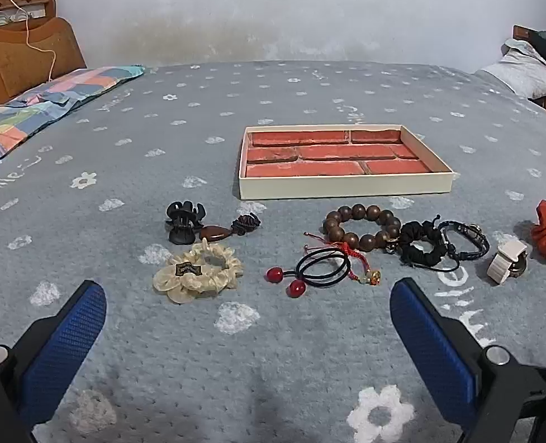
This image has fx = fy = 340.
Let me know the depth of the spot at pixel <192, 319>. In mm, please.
299 mm from the camera.

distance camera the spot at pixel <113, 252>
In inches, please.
The spot at pixel <113, 252> sits about 14.7 in away.

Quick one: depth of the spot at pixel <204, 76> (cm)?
About 131.9 cm from the camera.

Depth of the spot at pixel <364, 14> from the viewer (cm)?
Maybe 149.5 cm.

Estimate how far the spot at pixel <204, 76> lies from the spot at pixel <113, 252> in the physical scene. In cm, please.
I get 114.2 cm.

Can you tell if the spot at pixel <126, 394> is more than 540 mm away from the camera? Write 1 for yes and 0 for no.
0

